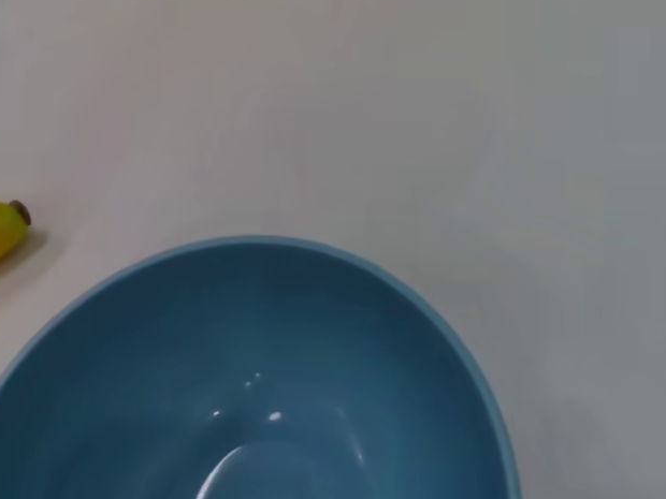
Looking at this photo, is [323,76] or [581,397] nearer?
[581,397]

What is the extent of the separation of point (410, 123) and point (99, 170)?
151mm

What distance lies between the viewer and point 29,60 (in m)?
0.357

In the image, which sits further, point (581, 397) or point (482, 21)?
point (482, 21)

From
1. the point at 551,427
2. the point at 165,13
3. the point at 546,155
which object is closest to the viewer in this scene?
the point at 551,427

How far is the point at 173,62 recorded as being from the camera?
1.128 feet

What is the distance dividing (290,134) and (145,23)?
0.117 metres

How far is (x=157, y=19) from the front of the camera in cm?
36.0

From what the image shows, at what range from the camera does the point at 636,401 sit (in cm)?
23.7

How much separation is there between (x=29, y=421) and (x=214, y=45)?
8.68 inches

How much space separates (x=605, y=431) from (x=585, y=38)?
188mm

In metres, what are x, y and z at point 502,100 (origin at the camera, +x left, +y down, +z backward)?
(-0.079, -0.070, -0.306)

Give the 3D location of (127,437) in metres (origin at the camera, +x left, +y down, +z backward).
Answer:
(0.069, 0.063, -0.219)

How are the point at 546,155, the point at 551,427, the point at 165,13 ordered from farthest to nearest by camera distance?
the point at 165,13 > the point at 546,155 > the point at 551,427

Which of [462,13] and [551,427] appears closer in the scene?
[551,427]

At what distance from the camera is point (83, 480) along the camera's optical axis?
0.210 m

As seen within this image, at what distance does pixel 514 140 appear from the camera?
29.5cm

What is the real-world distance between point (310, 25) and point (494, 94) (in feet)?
0.345

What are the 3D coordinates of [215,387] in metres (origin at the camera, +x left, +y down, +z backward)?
(0.041, 0.049, -0.229)

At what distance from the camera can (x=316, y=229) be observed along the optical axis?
0.938ft

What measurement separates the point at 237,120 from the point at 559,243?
16.1cm

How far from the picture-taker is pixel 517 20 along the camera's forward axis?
1.072 ft

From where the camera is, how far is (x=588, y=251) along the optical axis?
0.873 feet
